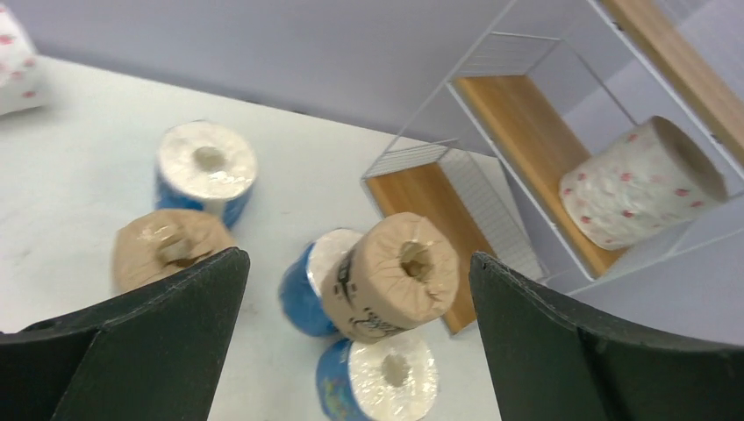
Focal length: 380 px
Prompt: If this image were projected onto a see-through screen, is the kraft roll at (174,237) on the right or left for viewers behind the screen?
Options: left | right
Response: right

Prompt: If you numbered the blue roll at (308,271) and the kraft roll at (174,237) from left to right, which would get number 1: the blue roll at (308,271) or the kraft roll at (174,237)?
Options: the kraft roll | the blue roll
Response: the kraft roll

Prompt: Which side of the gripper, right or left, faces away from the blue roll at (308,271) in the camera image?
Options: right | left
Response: right

